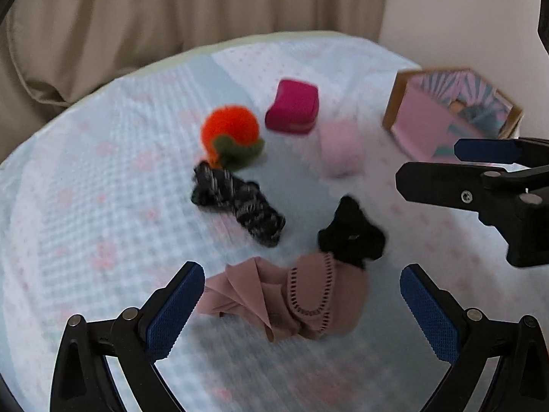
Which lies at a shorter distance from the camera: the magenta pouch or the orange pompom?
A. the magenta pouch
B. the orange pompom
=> B. the orange pompom
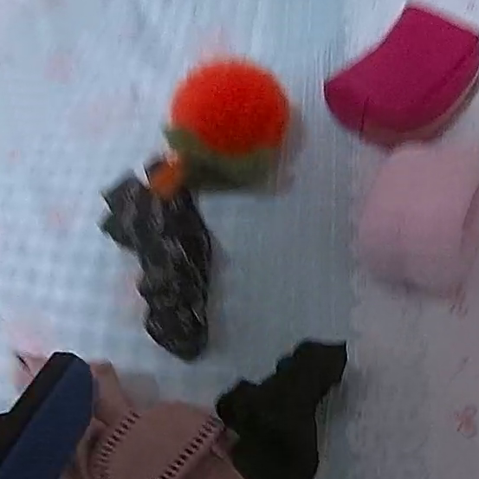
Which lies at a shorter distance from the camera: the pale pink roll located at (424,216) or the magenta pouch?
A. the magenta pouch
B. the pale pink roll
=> B. the pale pink roll
